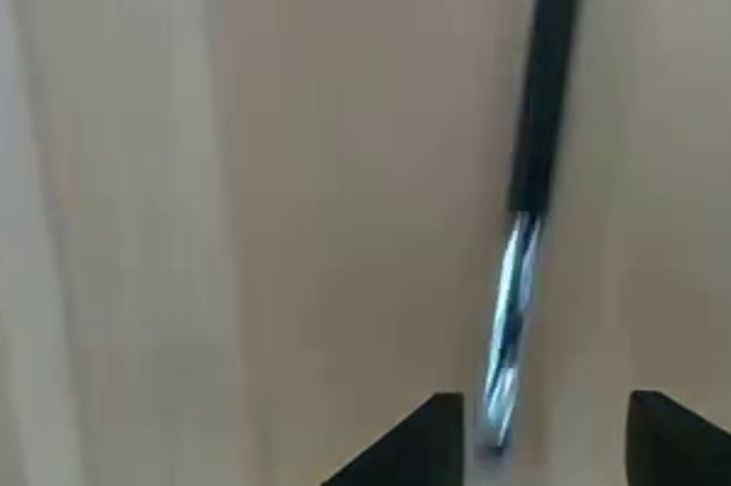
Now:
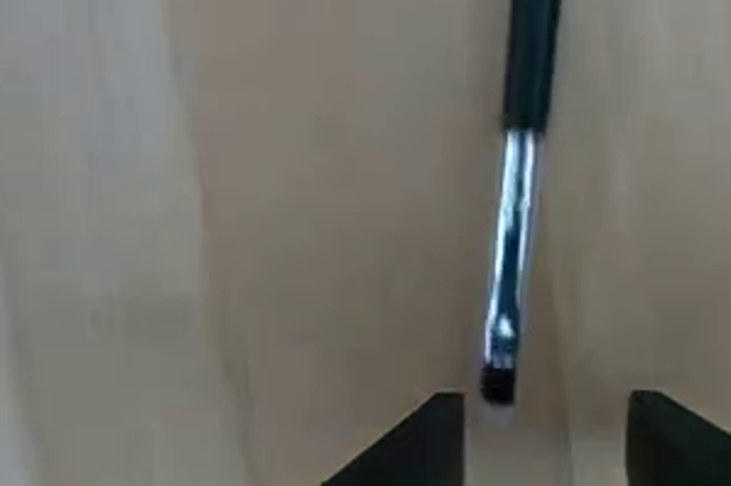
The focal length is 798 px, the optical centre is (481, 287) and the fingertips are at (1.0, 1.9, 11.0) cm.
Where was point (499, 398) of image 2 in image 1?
[497, 450]
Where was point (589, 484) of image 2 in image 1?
out of view
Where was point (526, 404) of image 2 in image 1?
[519, 450]
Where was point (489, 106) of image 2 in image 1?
[495, 208]
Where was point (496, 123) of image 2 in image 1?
[502, 219]
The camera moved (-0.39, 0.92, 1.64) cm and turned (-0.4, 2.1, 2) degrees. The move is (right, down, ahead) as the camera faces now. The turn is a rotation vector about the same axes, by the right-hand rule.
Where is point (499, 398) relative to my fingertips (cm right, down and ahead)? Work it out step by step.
Same point in image 1: (497, 450)
Lens distortion: small
Corrected for the turn = (497, 450) rotated by (0.4, -2.1, -2) degrees = (473, 444)
Parallax in y = 444 - 398 = 46 px
Pixels from centre = 444 - 287 = 157 px
Depth = (focal length * move down - pixels from centre * move ahead) / parallax = (798 * 0.92 - 157 * 1.64) / 46 = (734.16 - 257.48) / 46 = 476.68 / 46 = 10.4 cm
Right of the camera = (x - centre x) * depth / focal length = (499 - 481) * 10.4 / 798 = 0.2 cm
Down from the camera = (y - centre y) * depth / focal length = (398 - 287) * 10.4 / 798 = 1.4 cm
From the fingertips = (right, down, depth) - fingertips = (0.2, 1.4, 10.4) - (1.0, 1.9, 11.0) = (-0.8, -0.5, -0.6) cm
Between the fingers? yes
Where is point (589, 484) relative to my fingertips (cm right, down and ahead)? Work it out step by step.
Same point in image 1: out of view, so can't triangulate
Depth by eye ≈ 11.3 cm
Right of the camera = (x - centre x) * depth / focal length = (589 - 481) * 11.3 / 798 = 1.5 cm
Down from the camera = (y - centre y) * depth / focal length = (484 - 287) * 11.3 / 798 = 2.8 cm
From the fingertips = (right, down, depth) - fingertips = (1.5, 2.8, 11.3) - (1.0, 1.9, 11.0) = (0.5, 0.9, 0.3) cm
Between the fingers? yes
